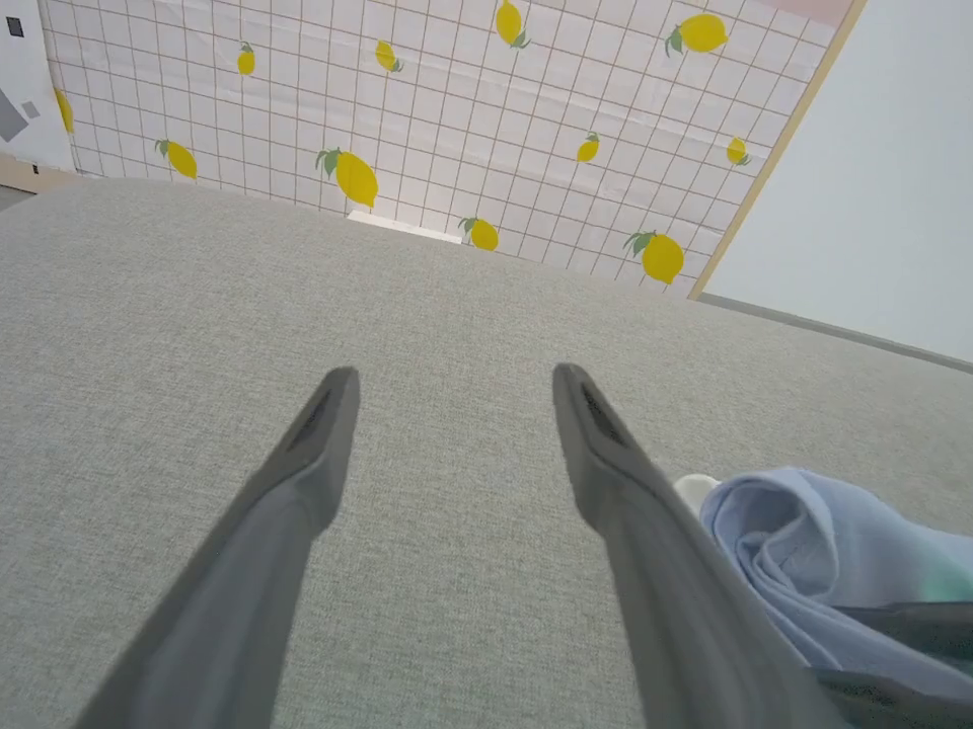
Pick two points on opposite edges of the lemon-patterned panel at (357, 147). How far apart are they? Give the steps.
Physical size ≈ 126.8 cm
Endpoints: (72, 147), (781, 147)
Size in pixels = 781 − 72 = 709 px
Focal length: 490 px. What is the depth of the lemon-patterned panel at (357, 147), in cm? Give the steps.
Depth = focal length × physical size / size in pixels = 490 × 126.8 / 709 = 87.6 cm
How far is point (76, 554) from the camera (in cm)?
17.2
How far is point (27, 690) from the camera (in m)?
0.14
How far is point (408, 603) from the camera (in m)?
0.18
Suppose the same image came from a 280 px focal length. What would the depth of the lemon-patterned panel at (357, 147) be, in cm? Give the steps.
Depth = focal length × physical size / size in pixels = 280 × 126.8 / 709 = 50.1 cm
